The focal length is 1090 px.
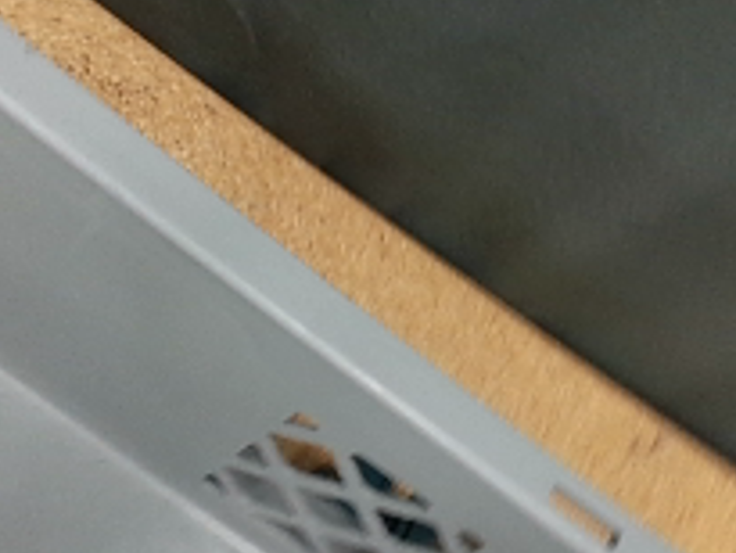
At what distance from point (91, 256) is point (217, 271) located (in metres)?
0.04

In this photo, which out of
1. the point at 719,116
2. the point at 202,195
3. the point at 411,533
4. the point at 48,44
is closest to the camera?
the point at 202,195

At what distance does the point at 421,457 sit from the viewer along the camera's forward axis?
0.25 metres

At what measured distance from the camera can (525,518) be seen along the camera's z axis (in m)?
0.25

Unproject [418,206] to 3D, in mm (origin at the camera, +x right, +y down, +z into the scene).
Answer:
(21, -29, 447)

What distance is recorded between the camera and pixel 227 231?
24.2cm

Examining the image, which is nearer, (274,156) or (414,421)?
(414,421)

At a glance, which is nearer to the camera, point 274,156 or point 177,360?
point 177,360

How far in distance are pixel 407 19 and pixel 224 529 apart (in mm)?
179

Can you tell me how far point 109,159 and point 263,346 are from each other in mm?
53

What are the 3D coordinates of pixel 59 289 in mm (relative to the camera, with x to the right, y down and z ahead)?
(-77, 3, 277)

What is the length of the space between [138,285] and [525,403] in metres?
0.24

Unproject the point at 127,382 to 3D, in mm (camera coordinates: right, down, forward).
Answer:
(-64, 28, 298)

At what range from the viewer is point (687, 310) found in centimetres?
42.9

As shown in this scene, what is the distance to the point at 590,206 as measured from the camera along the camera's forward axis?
407 mm

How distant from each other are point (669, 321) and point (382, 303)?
0.12 m

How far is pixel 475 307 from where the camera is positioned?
463 mm

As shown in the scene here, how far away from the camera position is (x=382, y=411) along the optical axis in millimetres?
247

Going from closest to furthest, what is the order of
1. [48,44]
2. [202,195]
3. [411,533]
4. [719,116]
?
1. [202,195]
2. [411,533]
3. [719,116]
4. [48,44]

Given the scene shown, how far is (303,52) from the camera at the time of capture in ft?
1.34

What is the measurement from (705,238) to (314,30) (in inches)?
6.33

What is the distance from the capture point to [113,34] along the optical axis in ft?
1.43

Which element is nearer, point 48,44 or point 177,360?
point 177,360
